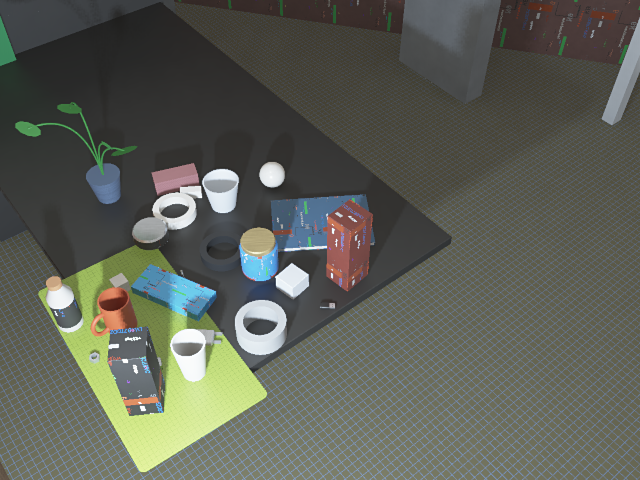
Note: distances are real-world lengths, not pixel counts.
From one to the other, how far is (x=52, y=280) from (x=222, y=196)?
45.9cm

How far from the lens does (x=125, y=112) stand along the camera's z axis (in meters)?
2.07

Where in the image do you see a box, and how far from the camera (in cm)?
(174, 292), 159.2 cm

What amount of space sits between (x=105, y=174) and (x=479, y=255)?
56.75 inches

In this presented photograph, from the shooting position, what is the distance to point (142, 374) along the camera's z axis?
1.31 meters

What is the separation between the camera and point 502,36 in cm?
351.8

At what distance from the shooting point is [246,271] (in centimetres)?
163.1

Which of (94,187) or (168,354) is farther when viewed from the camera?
(94,187)

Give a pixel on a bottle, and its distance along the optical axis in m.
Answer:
(63,305), 1.481 m

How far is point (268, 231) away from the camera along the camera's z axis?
5.299 feet

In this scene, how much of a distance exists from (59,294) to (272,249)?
18.14 inches

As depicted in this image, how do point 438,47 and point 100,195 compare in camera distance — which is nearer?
point 100,195

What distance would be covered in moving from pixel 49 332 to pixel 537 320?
5.484ft

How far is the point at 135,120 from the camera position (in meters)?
2.04

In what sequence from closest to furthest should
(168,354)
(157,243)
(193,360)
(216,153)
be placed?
(193,360) < (168,354) < (157,243) < (216,153)

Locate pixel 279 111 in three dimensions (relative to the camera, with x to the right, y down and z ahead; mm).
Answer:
(-119, -378, 2075)

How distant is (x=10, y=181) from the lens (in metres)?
1.87

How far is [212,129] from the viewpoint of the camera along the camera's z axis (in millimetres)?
2019

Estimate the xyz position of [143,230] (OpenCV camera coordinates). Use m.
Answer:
(-0.426, -0.023, 1.705)
